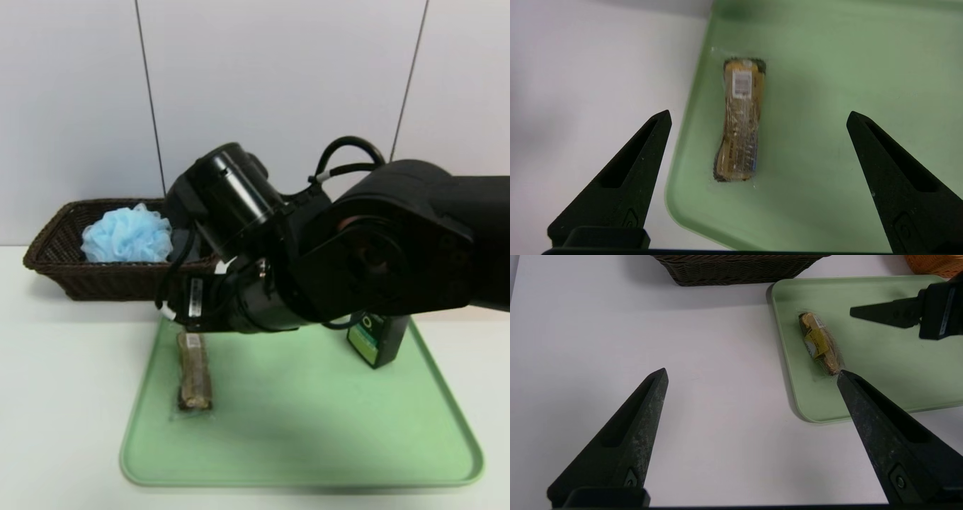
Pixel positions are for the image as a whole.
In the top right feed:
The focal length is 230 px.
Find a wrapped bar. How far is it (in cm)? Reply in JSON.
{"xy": [740, 120], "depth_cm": 20.3}
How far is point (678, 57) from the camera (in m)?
0.264
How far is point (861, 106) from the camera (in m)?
0.208
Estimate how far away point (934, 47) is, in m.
0.192
